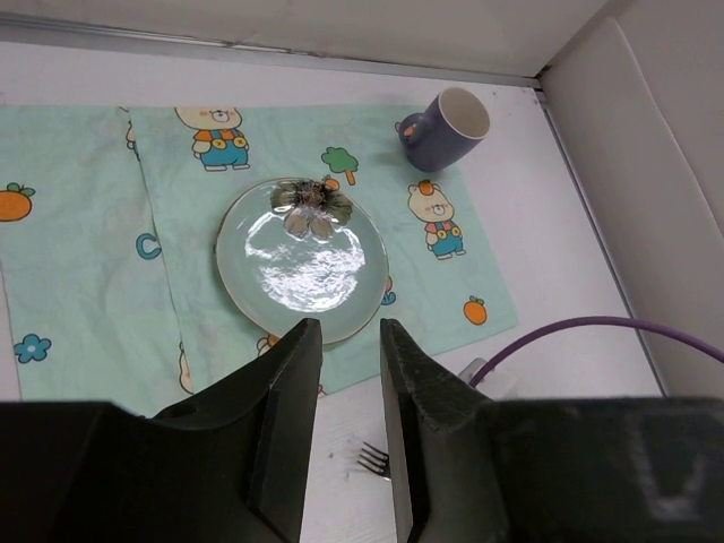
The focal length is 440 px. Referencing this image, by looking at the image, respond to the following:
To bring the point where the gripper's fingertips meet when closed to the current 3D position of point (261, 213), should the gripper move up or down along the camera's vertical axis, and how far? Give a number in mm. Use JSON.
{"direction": "up", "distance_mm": 90}

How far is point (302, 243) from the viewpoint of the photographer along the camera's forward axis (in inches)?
20.25

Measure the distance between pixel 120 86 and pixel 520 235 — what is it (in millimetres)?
569

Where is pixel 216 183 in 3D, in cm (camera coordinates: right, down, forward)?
(-16.6, -10.5, 49.3)

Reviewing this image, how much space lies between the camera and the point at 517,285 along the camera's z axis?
2.127 feet

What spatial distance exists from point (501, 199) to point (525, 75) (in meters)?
0.33

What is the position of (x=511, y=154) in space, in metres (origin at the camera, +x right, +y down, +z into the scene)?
(0.246, -0.207, 0.738)

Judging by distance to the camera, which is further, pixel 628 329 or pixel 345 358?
pixel 628 329

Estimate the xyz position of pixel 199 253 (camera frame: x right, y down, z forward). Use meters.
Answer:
(-0.173, -0.025, 0.461)

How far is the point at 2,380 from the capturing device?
0.36m

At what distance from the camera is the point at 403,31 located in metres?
0.65

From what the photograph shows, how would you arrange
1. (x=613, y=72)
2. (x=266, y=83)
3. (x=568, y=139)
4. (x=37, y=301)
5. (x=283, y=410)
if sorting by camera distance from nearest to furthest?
1. (x=283, y=410)
2. (x=37, y=301)
3. (x=266, y=83)
4. (x=613, y=72)
5. (x=568, y=139)

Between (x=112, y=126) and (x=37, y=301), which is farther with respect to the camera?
(x=112, y=126)

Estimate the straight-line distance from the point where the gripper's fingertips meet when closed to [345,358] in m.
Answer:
0.35

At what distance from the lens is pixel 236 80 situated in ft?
1.81

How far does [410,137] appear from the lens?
0.60m

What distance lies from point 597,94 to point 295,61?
551 mm

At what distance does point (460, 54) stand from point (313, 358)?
0.75 meters

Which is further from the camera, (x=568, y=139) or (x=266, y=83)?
(x=568, y=139)

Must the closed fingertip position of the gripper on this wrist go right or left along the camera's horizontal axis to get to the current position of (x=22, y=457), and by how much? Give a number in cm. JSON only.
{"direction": "left", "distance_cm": 1.9}

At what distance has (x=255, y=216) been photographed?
498 mm

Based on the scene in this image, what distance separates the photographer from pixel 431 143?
1.902ft

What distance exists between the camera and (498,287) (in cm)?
63.0

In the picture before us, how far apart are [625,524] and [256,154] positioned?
54.6 centimetres

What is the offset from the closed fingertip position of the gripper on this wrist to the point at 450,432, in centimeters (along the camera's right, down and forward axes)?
(1.4, -0.1, -10.7)

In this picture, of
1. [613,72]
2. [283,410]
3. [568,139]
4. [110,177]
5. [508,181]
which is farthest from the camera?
[568,139]

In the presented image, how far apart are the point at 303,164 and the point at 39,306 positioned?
12.44 inches
